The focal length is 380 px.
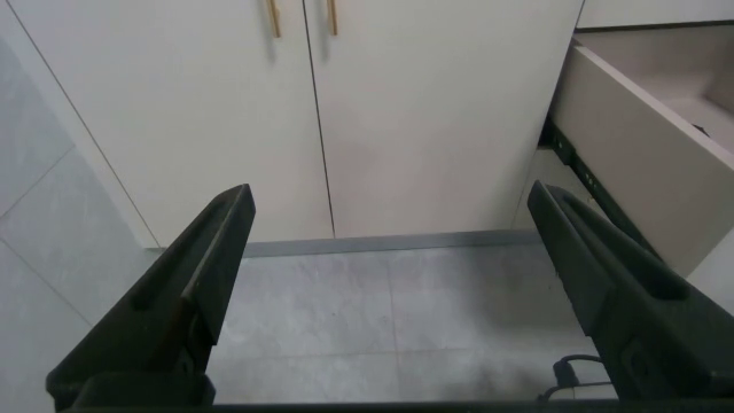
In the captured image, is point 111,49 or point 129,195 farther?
point 129,195

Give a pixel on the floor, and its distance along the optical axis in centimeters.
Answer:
(390, 321), 85.3 centimeters

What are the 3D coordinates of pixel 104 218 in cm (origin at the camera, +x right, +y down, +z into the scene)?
(-52.1, 1.2, 73.2)

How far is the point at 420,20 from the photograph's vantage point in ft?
1.823

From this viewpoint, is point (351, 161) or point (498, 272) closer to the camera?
point (351, 161)

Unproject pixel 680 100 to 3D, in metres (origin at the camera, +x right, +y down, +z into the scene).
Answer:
(0.590, -0.211, 0.682)

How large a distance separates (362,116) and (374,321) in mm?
464

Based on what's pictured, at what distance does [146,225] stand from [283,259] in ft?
1.088

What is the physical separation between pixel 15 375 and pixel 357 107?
65.6 cm

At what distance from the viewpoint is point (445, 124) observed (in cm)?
68.3

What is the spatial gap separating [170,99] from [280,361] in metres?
0.560

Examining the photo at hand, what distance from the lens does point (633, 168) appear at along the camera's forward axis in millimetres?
502

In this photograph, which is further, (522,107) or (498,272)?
(498,272)

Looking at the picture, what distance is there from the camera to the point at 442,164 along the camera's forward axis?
74.8 centimetres

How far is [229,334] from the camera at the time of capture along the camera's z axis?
83.6 centimetres

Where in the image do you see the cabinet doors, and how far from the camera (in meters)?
(343, 103), 0.645 meters

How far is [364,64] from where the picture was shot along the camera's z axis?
0.600m

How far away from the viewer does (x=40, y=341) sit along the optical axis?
1.866 ft

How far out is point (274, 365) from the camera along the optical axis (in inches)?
31.08
